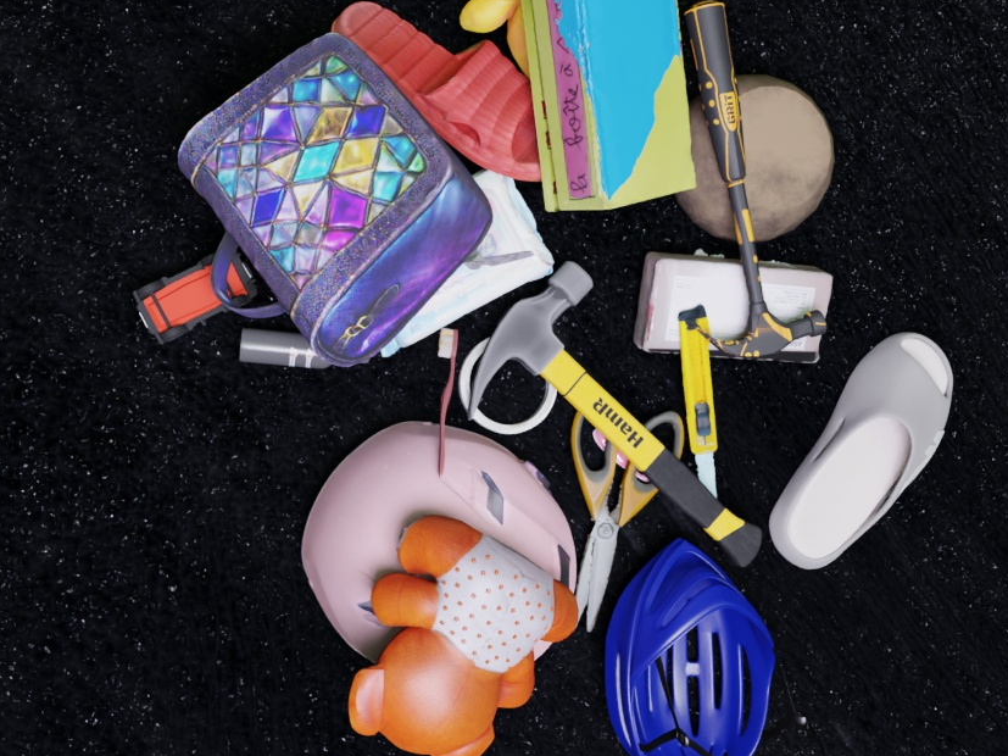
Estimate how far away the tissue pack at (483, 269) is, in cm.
100.1
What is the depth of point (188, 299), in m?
0.941
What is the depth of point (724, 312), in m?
1.036
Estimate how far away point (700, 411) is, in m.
1.050
